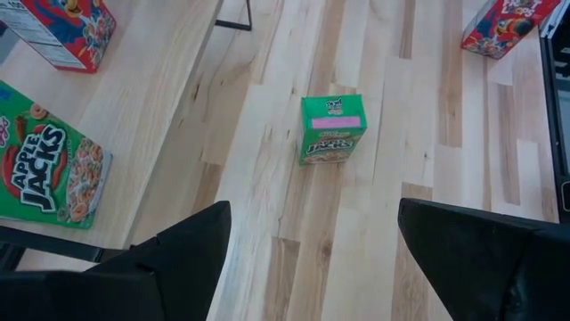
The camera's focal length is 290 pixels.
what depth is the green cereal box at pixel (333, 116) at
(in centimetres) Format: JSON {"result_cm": 32.5}
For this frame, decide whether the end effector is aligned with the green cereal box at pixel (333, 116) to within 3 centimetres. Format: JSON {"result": false}
